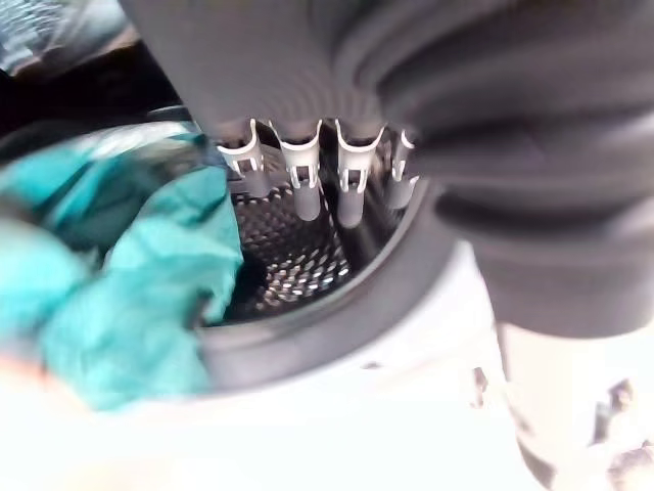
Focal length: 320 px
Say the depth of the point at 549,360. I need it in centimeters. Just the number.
8.6

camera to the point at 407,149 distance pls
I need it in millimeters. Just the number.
121

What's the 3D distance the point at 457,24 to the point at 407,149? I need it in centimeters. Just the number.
7.7

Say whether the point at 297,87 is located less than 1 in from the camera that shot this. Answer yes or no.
No

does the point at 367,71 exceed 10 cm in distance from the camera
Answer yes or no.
No

